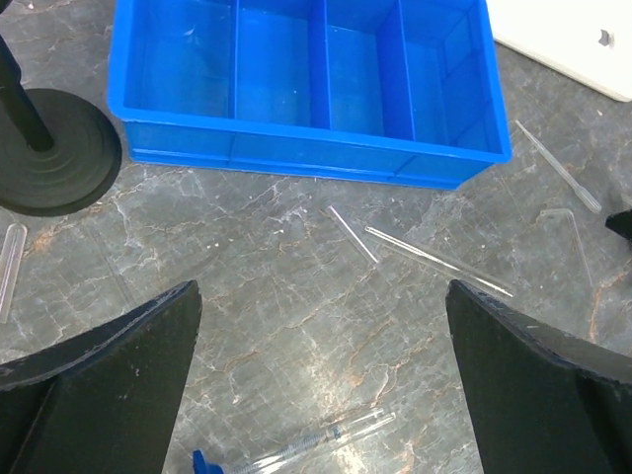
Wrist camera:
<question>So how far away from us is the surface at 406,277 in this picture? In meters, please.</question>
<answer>0.427 m</answer>
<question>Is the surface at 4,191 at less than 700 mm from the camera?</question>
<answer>Yes</answer>
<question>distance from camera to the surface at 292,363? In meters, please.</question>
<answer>0.373 m</answer>
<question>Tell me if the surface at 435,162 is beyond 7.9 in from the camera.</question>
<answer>Yes</answer>
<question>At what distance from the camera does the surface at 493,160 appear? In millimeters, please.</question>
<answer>389 mm</answer>
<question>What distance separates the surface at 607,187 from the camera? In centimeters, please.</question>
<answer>54.6 cm</answer>
